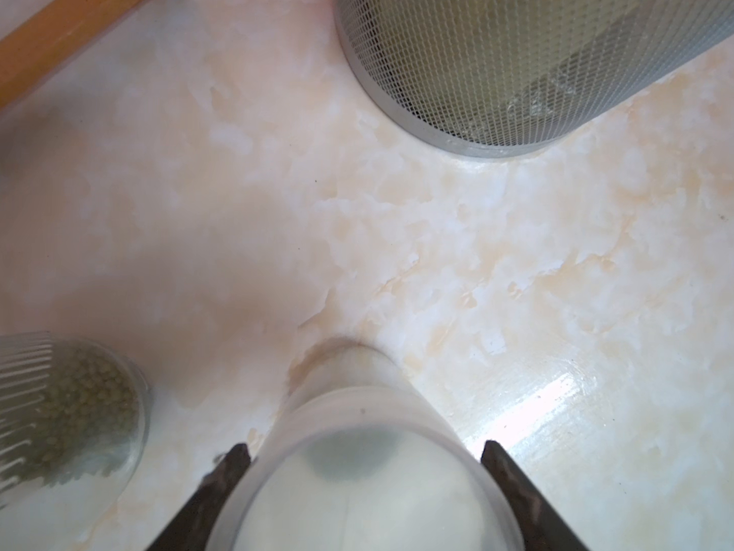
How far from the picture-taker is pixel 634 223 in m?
0.214

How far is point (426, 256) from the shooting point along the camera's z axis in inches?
7.84

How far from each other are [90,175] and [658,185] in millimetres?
340

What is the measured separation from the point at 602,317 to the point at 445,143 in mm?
136

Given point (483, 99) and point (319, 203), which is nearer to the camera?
point (483, 99)

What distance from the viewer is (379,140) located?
202 millimetres

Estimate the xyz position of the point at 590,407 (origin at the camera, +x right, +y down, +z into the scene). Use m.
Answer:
(0.131, 0.072, 0.202)

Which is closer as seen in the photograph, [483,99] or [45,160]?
[483,99]

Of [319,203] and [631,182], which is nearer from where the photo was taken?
[319,203]

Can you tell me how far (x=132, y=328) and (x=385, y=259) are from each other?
5.49 inches

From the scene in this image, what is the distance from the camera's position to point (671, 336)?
0.211 meters

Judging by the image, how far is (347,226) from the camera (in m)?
0.196

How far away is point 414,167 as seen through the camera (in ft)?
0.665

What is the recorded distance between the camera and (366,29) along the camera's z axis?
176mm

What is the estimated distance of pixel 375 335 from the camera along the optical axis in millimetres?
193

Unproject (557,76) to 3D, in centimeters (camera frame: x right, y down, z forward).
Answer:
(7.8, -7.6, 13.7)

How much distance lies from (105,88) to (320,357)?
0.185m
